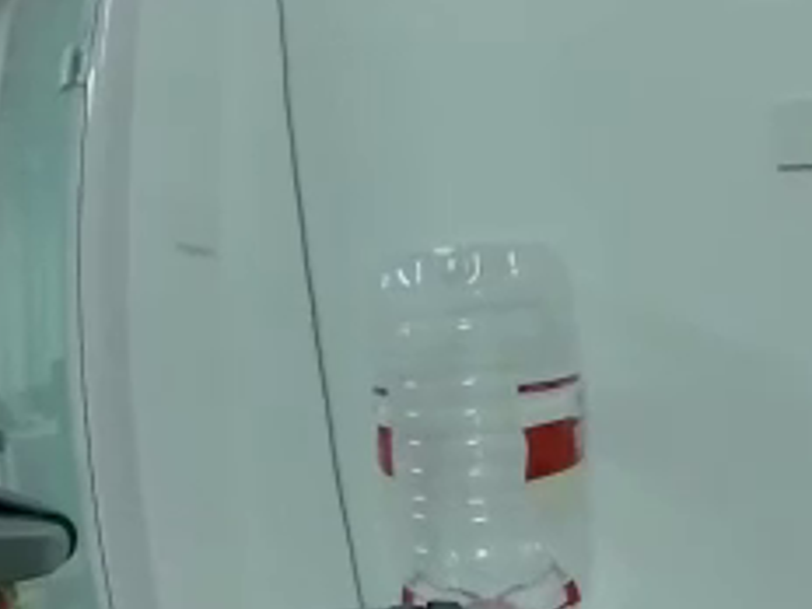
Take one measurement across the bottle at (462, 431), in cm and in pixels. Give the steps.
True span ≈ 22.1 cm
Opposite edges: (380, 433), (583, 429)
Span in pixels = √((583 − 380)² + (433 − 429)²) = 203 px
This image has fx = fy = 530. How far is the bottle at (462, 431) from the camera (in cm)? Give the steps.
Depth = focal length × true span ÷ span in pixels = 530 × 22.1 ÷ 203 = 57.7 cm
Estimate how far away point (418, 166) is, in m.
0.810
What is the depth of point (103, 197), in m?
0.793
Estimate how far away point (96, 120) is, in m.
0.775
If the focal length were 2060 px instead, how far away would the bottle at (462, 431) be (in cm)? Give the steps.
Depth = focal length × true span ÷ span in pixels = 2060 × 22.1 ÷ 203 = 224.3 cm
